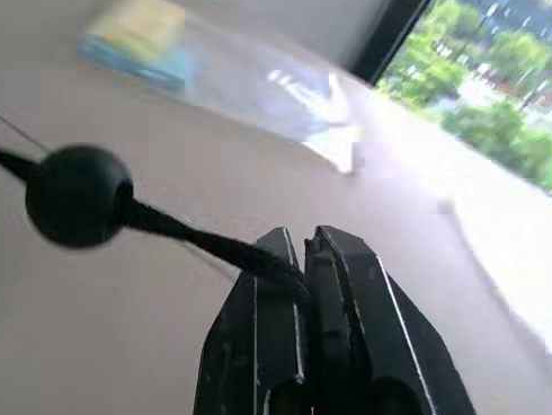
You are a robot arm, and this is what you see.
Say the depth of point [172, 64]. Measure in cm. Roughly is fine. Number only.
34
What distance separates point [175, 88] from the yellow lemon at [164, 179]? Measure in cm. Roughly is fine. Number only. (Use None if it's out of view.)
None
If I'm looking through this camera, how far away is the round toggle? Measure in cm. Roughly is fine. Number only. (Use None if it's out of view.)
7
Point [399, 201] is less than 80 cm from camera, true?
Yes
